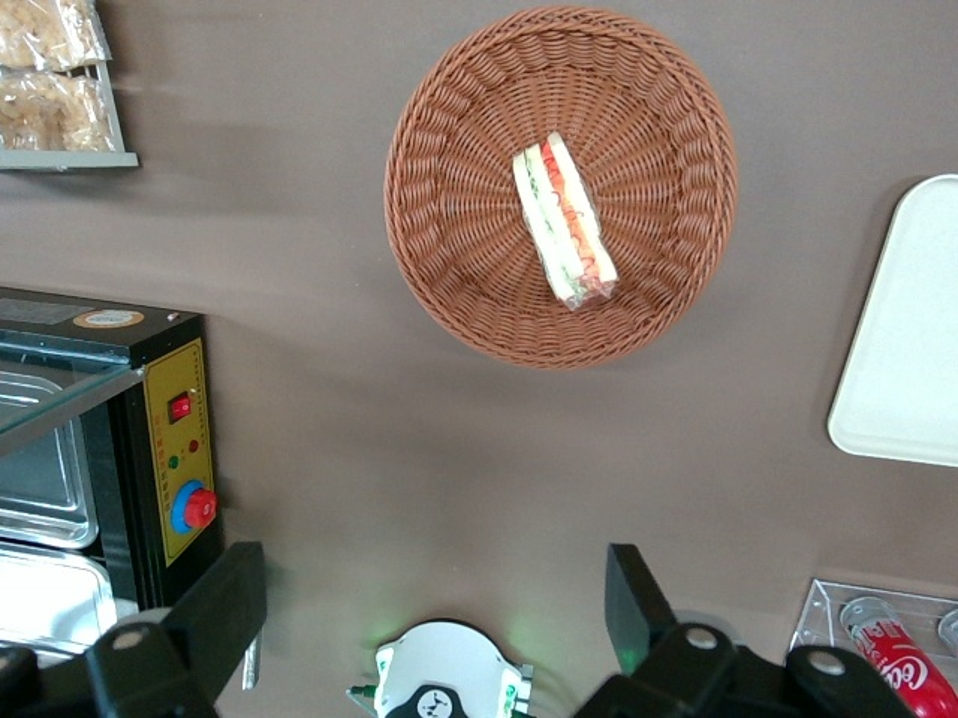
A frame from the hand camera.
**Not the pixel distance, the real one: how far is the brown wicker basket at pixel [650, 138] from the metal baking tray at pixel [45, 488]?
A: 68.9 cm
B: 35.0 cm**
A: 68.9 cm

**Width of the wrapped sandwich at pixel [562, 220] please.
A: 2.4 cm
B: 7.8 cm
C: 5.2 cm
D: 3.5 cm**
C: 5.2 cm

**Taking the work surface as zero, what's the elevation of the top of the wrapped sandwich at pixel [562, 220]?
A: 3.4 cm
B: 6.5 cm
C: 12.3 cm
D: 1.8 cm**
C: 12.3 cm

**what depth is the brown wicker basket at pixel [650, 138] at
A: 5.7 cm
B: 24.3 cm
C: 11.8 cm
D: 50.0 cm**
D: 50.0 cm

